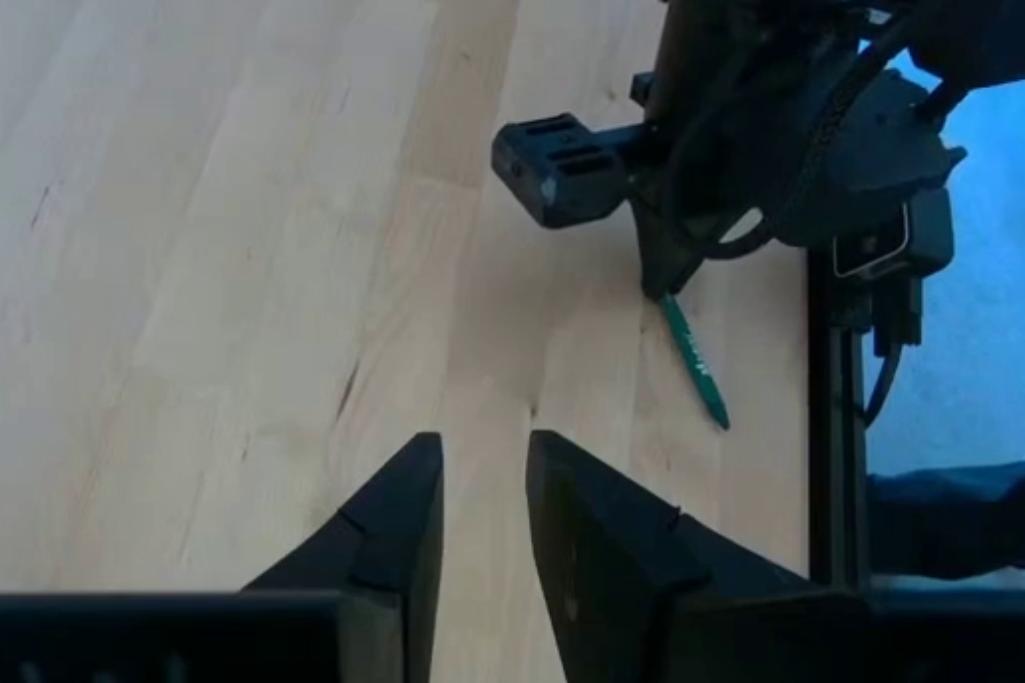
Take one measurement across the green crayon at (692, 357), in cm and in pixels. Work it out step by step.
Physical size ≈ 7.2 cm
Endpoints: (665, 298), (724, 428)
Apparent size = √((724 − 665)² + (428 − 298)²) = 143 px
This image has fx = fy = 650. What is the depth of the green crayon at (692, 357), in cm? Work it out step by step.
Depth = focal length × physical size / apparent size = 650 × 7.2 / 143 = 32.7 cm
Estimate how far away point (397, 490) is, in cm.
8.2
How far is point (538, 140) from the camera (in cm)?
26.3
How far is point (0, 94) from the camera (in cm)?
32.3
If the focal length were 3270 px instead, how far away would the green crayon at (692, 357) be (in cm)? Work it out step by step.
Depth = focal length × physical size / apparent size = 3270 × 7.2 / 143 = 164.6 cm
